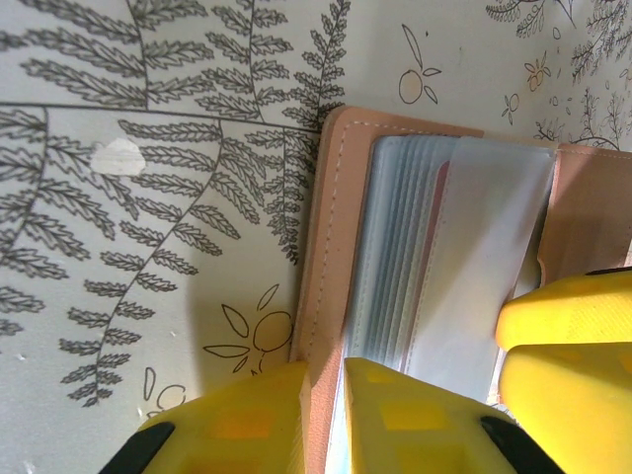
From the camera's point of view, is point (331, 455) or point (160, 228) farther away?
Point (331, 455).
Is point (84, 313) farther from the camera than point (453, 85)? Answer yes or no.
No.
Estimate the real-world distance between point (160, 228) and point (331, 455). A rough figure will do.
Approximately 3in.
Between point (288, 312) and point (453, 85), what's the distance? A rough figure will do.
Approximately 3in.
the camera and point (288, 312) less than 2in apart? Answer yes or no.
No.
